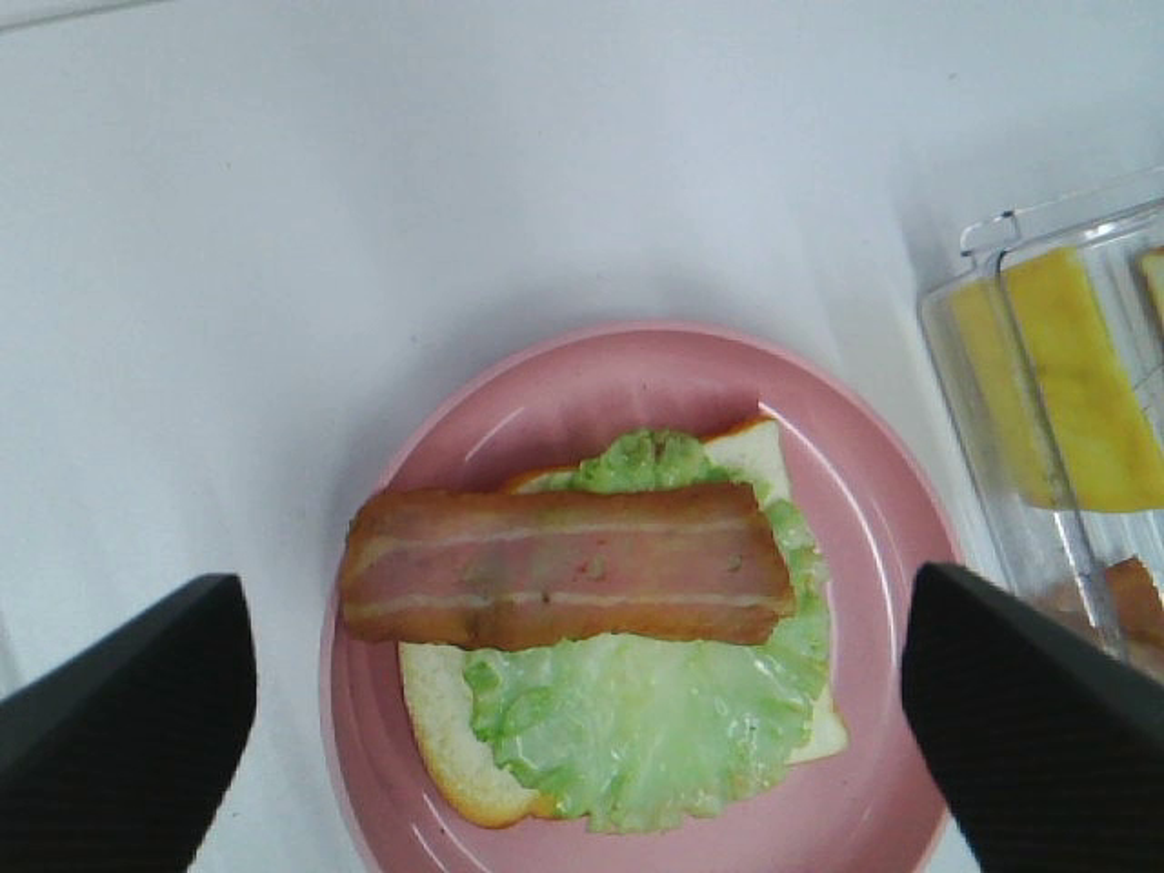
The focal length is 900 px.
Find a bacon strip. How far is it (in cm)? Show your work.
Position in the image: (475, 571)
Edges: (340, 572), (784, 564)
Apparent size = √((784 − 340)² + (572 − 564)²) = 444 px
Real size ≈ 13.3 cm
Distance from the camera = focal length × real size / apparent size = 900 × 13.3 / 444 = 27.0 cm
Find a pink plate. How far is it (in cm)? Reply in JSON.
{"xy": [862, 810], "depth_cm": 30.2}
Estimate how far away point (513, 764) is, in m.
0.26
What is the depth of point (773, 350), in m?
0.29
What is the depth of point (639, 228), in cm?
31.5
